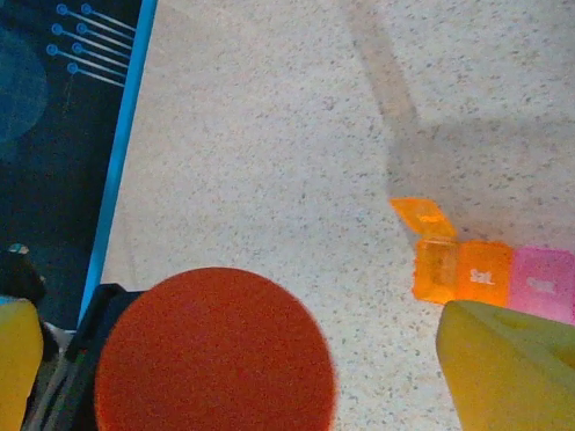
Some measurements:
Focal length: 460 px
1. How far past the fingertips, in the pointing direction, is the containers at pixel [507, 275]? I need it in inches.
4.7 in
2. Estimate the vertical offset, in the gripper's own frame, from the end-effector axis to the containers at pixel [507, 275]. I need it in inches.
down 3.6 in
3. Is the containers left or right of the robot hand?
right
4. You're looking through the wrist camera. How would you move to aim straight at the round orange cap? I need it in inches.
left 0.2 in; down 0.2 in
